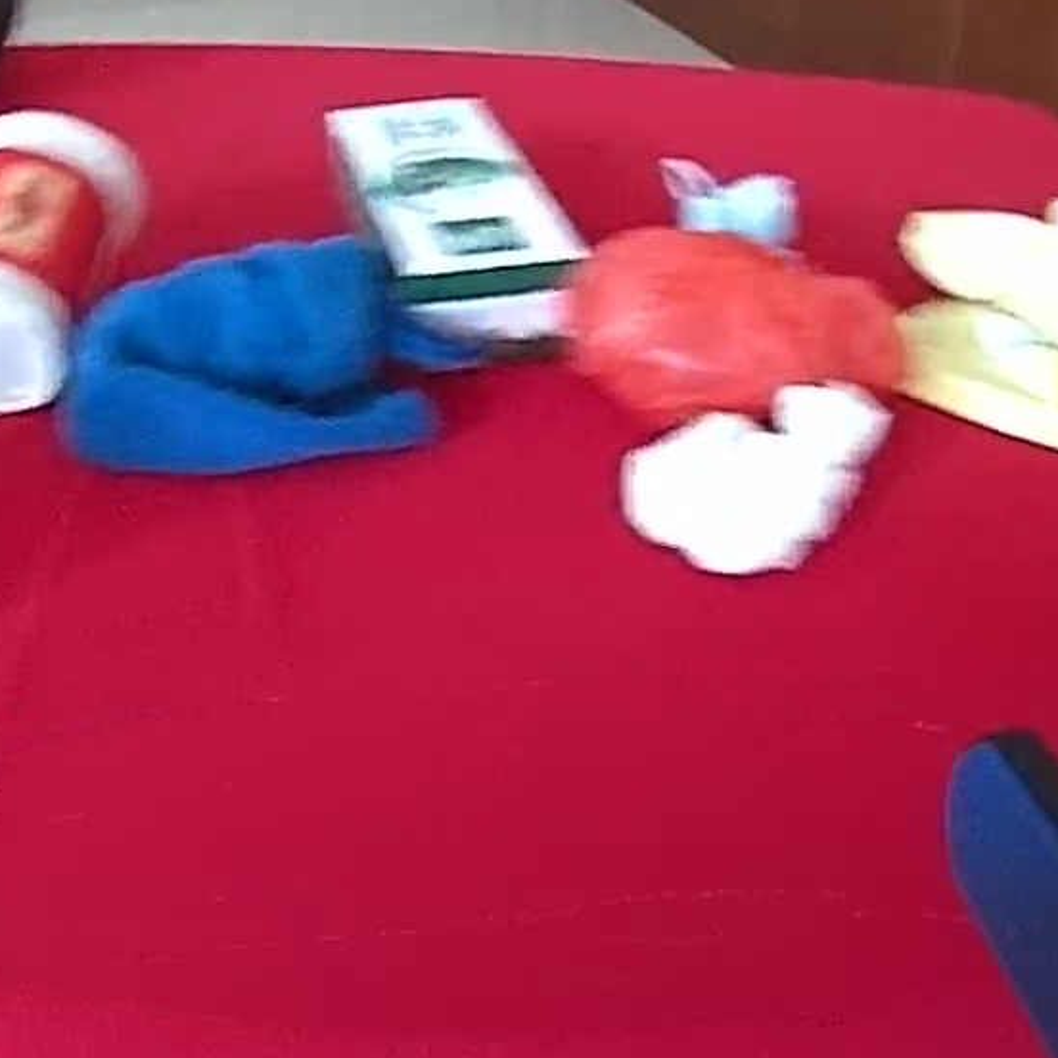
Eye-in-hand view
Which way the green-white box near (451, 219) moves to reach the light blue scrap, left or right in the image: right.
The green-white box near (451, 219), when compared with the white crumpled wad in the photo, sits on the left.
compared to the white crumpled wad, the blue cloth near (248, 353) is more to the left in this shot.
